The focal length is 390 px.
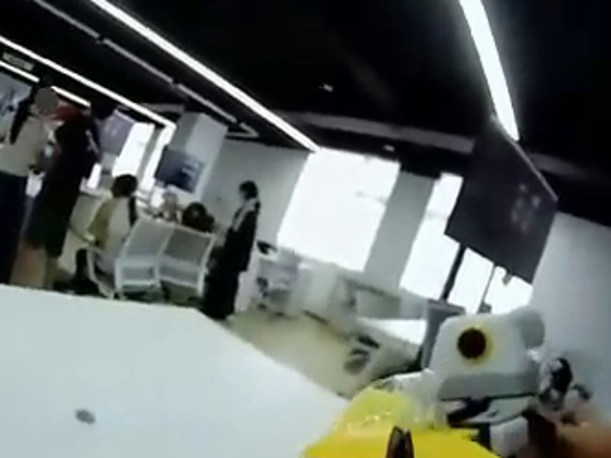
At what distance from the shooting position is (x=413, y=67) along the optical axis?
10.162ft

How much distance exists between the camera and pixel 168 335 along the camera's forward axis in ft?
3.441

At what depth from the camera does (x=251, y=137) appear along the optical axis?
22.717 ft

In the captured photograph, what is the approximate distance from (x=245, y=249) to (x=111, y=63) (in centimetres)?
398.6

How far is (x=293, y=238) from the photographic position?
6.103 metres

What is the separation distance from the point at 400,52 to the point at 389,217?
2888 mm

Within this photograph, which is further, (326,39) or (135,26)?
(135,26)

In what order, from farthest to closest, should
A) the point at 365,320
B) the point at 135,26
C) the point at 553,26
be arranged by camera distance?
the point at 135,26 > the point at 365,320 > the point at 553,26

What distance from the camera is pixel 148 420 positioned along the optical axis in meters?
0.598

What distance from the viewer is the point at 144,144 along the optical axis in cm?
620.8

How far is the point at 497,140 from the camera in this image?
0.940 metres

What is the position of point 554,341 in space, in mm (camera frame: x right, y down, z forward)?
(2864, 1337, 3743)

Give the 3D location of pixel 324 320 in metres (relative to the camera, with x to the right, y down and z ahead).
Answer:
(0.246, 1.270, 5.306)

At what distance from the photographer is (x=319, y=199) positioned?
6.068m

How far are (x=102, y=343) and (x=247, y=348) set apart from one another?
505 mm

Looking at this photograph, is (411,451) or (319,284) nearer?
(411,451)

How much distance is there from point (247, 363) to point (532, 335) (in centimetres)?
94.8

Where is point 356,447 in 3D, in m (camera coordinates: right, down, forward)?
(0.010, 0.056, 0.088)

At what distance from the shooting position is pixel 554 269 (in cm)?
400.3

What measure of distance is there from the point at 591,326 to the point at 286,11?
460.1 cm

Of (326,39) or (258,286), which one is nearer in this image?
(326,39)

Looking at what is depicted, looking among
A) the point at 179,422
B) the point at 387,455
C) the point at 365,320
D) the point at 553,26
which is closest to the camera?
the point at 387,455

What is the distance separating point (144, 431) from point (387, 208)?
5173 mm
